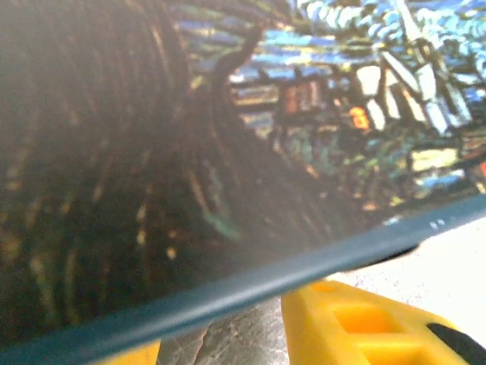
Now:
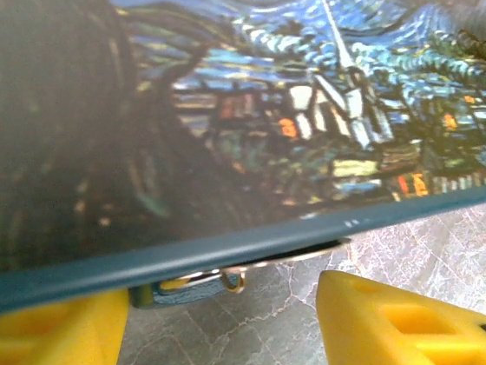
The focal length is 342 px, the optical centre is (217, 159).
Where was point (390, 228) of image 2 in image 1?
hidden
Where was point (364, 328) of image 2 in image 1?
on the gripper
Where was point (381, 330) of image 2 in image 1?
on the gripper
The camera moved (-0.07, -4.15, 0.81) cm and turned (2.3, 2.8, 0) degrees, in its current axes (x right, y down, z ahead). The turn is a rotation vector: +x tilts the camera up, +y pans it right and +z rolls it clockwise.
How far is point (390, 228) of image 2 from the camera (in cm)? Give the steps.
Same point in image 1: hidden, so can't triangulate
Depth by eye ~ 14.7 cm
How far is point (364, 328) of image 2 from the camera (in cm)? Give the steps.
Same point in image 1: it moves with the camera, so can't triangulate
Depth by eye ~ 6.6 cm
